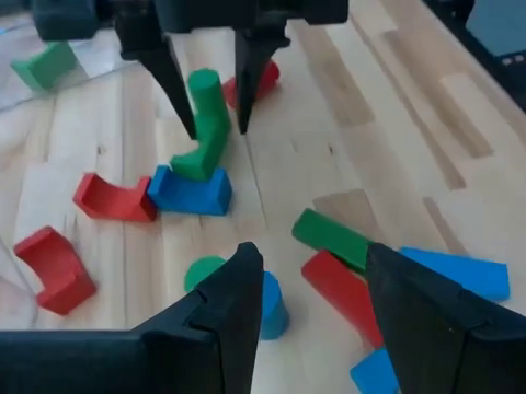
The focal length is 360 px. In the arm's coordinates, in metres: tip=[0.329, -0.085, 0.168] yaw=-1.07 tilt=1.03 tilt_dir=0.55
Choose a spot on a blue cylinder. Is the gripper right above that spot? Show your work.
Blue cylinder: at (274, 313)
Going straight down, the gripper lands at: (320, 379)
Offset right in the picture ≈ -0.024 m
Offset up in the picture ≈ 0.025 m
Picture right, in the arm's axes = (cos(yaw), sin(yaw)) = (cos(-1.07), sin(-1.07)) = (0.480, -0.877)
Picture up, in the arm's axes = (-sin(yaw), cos(yaw)) = (0.877, 0.480)
Move = offset right × picture right + offset up × picture up = -0.024 × (0.480, -0.877) + 0.025 × (0.877, 0.480) = (0.010, 0.033) m
New position = tip + move = (0.329, -0.085) + (0.010, 0.033) = (0.339, -0.052) m
Length of the move = √(0.010² + 0.033²) = 0.034 m
Lined up (within 0.02 m)? 0.034 ≥ 0.02, so no
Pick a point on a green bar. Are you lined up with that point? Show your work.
Green bar: at (320, 233)
Going straight down, the gripper lands at: (320, 379)
Offset right in the picture ≈ 0.008 m
Offset up in the picture ≈ 0.100 m
Picture right, in the arm's axes = (cos(yaw), sin(yaw)) = (cos(-1.07), sin(-1.07)) = (0.480, -0.877)
Picture up, in the arm's axes = (-sin(yaw), cos(yaw)) = (0.877, 0.480)
Move = offset right × picture right + offset up × picture up = 0.008 × (0.480, -0.877) + 0.100 × (0.877, 0.480) = (0.092, 0.041) m
New position = tip + move = (0.329, -0.085) + (0.092, 0.041) = (0.421, -0.044) m
Length of the move = √(0.092² + 0.041²) = 0.101 m
Lined up (within 0.02 m)? 0.101 ≥ 0.02, so no
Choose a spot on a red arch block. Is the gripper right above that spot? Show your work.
Red arch block: at (109, 201)
Going straight down, the gripper lands at: (320, 379)
Offset right in the picture ≈ -0.174 m
Offset up in the picture ≈ 0.140 m
Picture right, in the arm's axes = (cos(yaw), sin(yaw)) = (cos(-1.07), sin(-1.07)) = (0.480, -0.877)
Picture up, in the arm's axes = (-sin(yaw), cos(yaw)) = (0.877, 0.480)
Move = offset right × picture right + offset up × picture up = -0.174 × (0.480, -0.877) + 0.140 × (0.877, 0.480) = (0.039, 0.220) m
New position = tip + move = (0.329, -0.085) + (0.039, 0.220) = (0.368, 0.135) m
Length of the move = √(0.039² + 0.220²) = 0.223 m
Lined up (within 0.02 m)? 0.223 ≥ 0.02, so no
